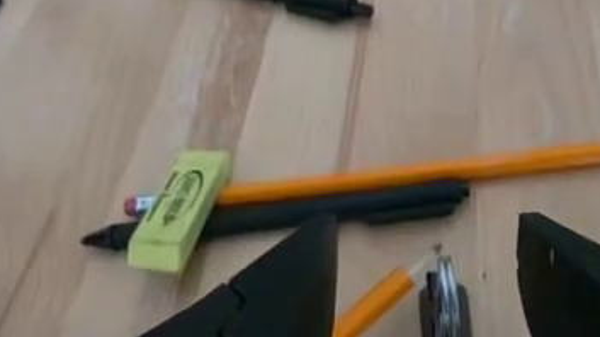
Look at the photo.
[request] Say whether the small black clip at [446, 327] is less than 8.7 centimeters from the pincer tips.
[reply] Yes
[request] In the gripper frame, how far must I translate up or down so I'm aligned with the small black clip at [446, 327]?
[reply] 4.8 centimeters down
